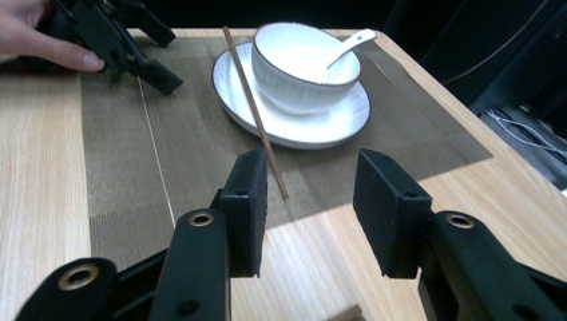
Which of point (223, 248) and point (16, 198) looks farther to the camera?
point (16, 198)

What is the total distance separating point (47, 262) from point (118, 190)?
0.212ft

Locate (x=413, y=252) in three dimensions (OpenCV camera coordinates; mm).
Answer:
(34, 24, 76)

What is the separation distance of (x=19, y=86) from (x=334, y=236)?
0.33 m

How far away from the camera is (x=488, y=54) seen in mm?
1165

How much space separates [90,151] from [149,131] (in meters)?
0.05

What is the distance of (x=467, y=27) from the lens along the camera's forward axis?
1172 millimetres

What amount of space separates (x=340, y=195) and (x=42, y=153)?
0.26m

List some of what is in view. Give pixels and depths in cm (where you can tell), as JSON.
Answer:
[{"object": "plate", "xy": [334, 131]}, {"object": "chopstick", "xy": [256, 111], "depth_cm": 30.9}]

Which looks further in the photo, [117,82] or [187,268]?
[117,82]

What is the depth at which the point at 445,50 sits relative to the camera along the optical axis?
1257 mm

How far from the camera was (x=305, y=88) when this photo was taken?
264 mm

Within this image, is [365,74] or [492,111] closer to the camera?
[365,74]

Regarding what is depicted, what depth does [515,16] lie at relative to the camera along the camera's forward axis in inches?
41.94

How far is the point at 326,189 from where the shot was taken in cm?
28.2

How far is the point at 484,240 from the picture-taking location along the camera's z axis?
6.0 centimetres

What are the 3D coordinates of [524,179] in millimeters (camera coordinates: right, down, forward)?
(306, 25, 365)

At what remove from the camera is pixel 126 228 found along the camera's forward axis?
21.5 centimetres
